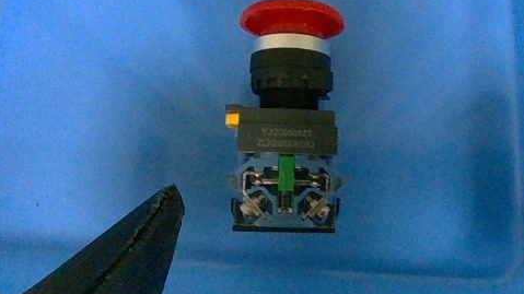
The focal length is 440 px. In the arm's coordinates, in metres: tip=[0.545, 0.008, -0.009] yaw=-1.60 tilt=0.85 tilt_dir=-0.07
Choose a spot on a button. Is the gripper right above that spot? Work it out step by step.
Button: at (288, 127)
Going straight down, the gripper lands at: (333, 205)
Error right in the image ~ -0.015 m
Error up in the image ~ 0.023 m
Image right, in the arm's axes = (cos(yaw), sin(yaw)) = (cos(-1.60), sin(-1.60)) = (-0.029, -1.000)
Image up, in the arm's axes = (-sin(yaw), cos(yaw)) = (1.000, -0.029)
Move = error right * image right + error up * image up = -0.015 * (-0.029, -1.000) + 0.023 * (1.000, -0.029) = (0.023, 0.014) m
New position = tip + move = (0.545, 0.008) + (0.023, 0.014) = (0.568, 0.022) m
Distance to move = sqrt(0.023**2 + 0.014**2) = 0.027 m
Lined up (within 0.02 m)? 0.027 >= 0.02, so no
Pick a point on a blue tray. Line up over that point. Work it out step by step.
Blue tray: at (73, 105)
Going straight down, the gripper lands at: (333, 205)
Error right in the image ~ -0.099 m
Error up in the image ~ 0.038 m
Image right, in the arm's axes = (cos(yaw), sin(yaw)) = (cos(-1.60), sin(-1.60)) = (-0.029, -1.000)
Image up, in the arm's axes = (-sin(yaw), cos(yaw)) = (1.000, -0.029)
Move = error right * image right + error up * image up = -0.099 * (-0.029, -1.000) + 0.038 * (1.000, -0.029) = (0.041, 0.098) m
New position = tip + move = (0.545, 0.008) + (0.041, 0.098) = (0.586, 0.106) m
Distance to move = sqrt(0.041**2 + 0.098**2) = 0.106 m
Lined up before moving (within 0.02 m)? 0.106 >= 0.02, so no
